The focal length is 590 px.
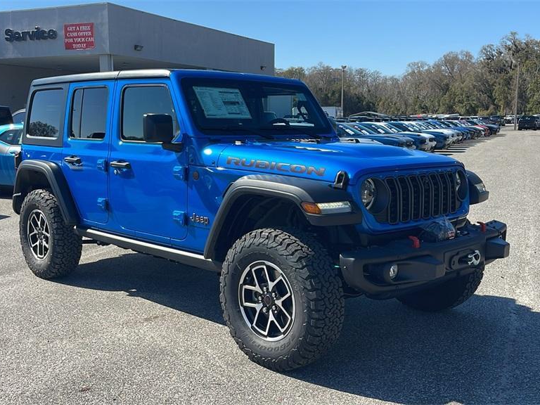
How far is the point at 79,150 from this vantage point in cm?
541

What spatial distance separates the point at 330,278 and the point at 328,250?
0.98 ft

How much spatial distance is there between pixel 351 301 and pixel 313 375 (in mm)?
1591

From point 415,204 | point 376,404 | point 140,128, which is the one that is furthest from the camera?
point 140,128

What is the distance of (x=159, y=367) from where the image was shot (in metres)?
3.87

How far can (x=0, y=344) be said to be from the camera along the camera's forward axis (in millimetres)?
4255

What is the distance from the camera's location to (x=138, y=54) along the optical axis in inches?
1152

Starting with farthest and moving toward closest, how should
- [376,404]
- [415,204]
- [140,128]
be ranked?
1. [140,128]
2. [415,204]
3. [376,404]

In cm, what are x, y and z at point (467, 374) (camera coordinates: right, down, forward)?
(125, 109, 376)

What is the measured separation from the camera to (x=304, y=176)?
382 centimetres

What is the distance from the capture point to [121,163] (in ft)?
16.2

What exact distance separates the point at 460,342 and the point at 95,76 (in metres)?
3.82

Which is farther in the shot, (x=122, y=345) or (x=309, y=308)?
(x=122, y=345)

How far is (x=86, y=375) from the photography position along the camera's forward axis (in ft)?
12.3

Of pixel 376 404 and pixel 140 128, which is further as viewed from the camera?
pixel 140 128

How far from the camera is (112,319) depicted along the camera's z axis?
4.78 metres

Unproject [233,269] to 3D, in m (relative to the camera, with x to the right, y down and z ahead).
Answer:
(-0.24, 0.45, 3.96)

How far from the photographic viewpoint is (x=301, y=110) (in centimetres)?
541

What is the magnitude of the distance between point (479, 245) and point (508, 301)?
4.78 feet

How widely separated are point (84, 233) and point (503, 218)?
21.4ft

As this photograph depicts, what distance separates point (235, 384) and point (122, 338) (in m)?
1.16

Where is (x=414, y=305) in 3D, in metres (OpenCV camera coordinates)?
(1.23, 0.88, 5.03)
